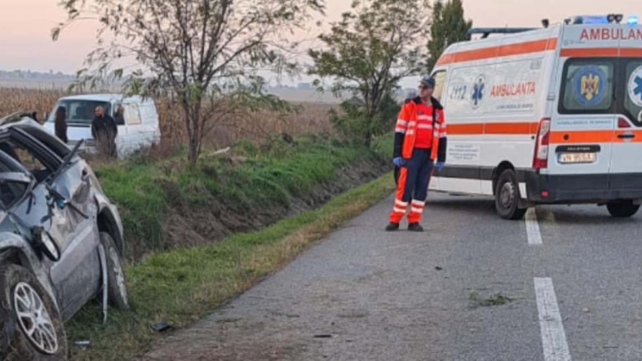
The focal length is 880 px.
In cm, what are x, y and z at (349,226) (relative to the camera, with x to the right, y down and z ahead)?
(40, 67, 1284)

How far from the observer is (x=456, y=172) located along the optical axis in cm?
1445

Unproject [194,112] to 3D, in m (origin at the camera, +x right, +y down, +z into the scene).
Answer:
(-2.21, -1.18, 15.40)

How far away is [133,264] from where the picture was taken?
33.2ft

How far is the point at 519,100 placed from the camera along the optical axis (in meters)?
12.7

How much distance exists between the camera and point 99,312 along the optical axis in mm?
7401

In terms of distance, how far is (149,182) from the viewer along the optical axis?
518 inches

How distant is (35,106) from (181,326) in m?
16.4

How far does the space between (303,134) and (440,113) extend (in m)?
16.3

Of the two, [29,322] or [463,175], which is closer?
[29,322]

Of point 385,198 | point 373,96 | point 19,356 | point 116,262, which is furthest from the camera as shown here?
point 373,96

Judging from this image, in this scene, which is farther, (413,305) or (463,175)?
(463,175)

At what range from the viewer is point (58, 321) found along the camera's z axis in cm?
585

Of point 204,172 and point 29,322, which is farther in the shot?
point 204,172

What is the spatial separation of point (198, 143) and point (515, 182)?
5789 millimetres

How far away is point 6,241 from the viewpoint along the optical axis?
18.2ft

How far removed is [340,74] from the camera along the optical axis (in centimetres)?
2772

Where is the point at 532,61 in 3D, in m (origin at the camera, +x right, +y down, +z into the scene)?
(2.85, -1.60, 12.43)

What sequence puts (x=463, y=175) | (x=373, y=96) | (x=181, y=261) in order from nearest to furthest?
(x=181, y=261), (x=463, y=175), (x=373, y=96)

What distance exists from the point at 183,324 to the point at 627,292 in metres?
3.78

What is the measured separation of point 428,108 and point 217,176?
480 cm

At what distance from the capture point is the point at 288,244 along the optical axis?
10979 mm

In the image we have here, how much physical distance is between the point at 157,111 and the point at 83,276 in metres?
14.4
